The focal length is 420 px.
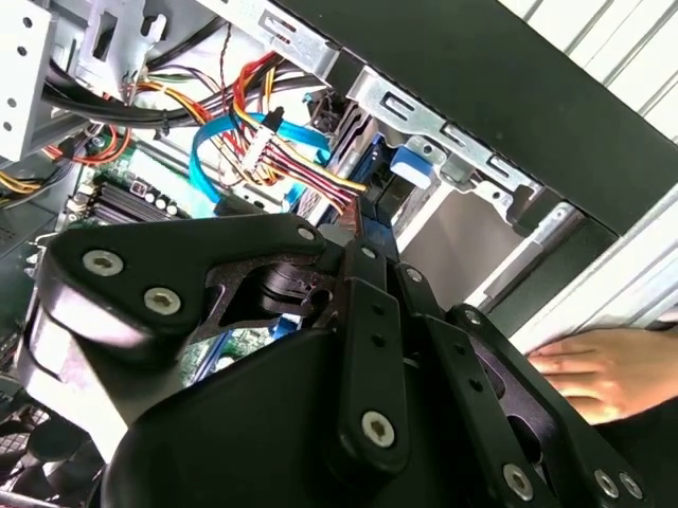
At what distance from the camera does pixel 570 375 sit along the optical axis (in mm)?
389

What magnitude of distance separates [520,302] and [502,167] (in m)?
0.062

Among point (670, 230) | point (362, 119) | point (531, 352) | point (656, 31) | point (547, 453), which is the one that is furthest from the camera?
point (531, 352)

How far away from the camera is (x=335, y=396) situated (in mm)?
70

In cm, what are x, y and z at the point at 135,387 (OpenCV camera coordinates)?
(-3.3, 2.2, 6.7)

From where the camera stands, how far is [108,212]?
329 millimetres

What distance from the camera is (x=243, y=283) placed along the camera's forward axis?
10.8 centimetres

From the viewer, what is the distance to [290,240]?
10.7 cm

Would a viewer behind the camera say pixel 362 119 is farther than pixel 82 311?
Yes

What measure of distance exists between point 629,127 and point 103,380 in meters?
0.171

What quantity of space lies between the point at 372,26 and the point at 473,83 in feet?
0.123

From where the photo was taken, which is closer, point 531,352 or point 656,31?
point 656,31

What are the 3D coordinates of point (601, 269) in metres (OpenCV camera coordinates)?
(0.241, 0.016, 0.379)

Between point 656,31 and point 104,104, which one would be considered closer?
point 104,104

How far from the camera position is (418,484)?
2.65 inches

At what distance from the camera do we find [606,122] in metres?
0.143

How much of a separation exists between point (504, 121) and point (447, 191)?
0.132ft

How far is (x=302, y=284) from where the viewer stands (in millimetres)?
113

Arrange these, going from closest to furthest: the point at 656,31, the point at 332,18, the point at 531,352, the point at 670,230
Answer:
the point at 332,18
the point at 656,31
the point at 670,230
the point at 531,352

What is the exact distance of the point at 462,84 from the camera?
0.451 ft

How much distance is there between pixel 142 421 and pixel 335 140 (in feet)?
0.688

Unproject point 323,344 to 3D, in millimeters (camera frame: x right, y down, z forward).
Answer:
(-3, 19, 87)

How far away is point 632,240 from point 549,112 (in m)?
0.292
